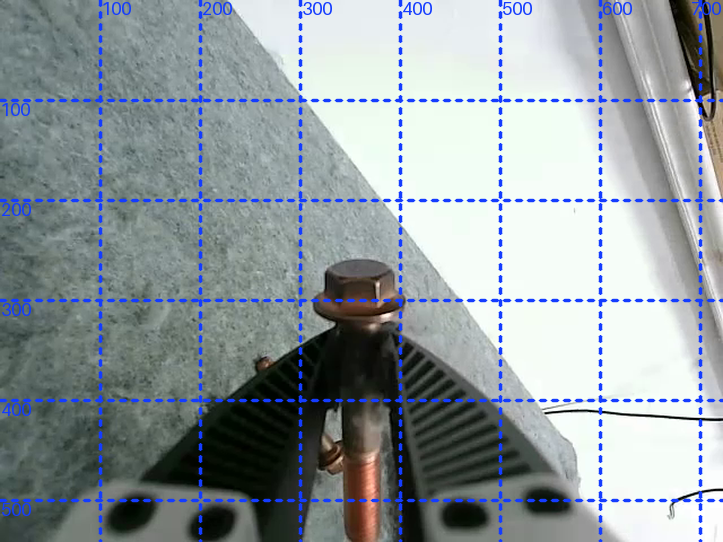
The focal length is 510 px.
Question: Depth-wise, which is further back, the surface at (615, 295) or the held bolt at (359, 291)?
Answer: The surface at (615, 295)

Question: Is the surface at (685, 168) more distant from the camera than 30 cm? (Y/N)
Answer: Y

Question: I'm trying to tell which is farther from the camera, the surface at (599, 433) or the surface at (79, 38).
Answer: The surface at (599, 433)

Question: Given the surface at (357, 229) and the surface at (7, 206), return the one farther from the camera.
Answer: The surface at (357, 229)

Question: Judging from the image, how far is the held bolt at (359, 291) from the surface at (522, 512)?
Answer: 5.7 cm

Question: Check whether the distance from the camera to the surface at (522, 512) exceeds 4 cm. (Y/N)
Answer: Y

